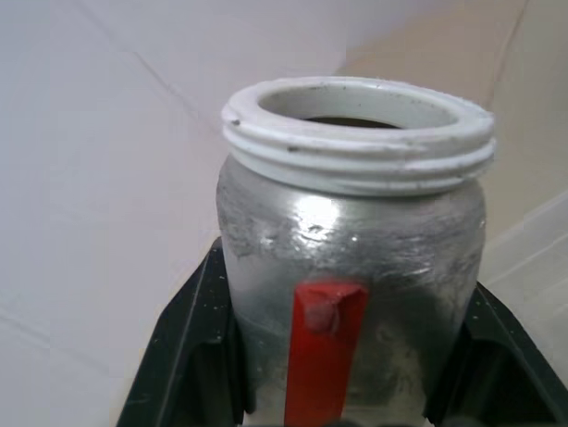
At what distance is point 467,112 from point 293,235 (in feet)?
0.121

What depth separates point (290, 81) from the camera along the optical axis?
69 mm

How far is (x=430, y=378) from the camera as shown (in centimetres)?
6.4

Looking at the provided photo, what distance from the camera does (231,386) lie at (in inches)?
2.53

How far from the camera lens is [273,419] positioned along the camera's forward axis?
6.8cm

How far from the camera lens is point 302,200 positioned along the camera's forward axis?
55mm

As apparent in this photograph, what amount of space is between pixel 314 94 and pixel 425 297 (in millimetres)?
41

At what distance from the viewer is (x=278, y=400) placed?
0.065 metres

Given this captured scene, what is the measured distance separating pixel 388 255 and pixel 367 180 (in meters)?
0.012

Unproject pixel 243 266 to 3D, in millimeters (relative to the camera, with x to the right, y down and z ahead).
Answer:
(-6, 9, 59)

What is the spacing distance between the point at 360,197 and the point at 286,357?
2.9cm

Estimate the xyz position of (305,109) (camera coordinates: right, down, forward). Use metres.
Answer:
(0.004, -0.020, 0.070)

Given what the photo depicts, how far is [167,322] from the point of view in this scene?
2.44 inches

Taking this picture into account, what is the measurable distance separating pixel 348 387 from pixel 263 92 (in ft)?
0.173

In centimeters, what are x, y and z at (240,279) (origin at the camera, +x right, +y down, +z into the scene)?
(-0.7, 1.1, 6.0)

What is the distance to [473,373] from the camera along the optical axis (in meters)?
0.064

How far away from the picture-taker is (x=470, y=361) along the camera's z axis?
0.206 ft

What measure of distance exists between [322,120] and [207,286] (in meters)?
0.039
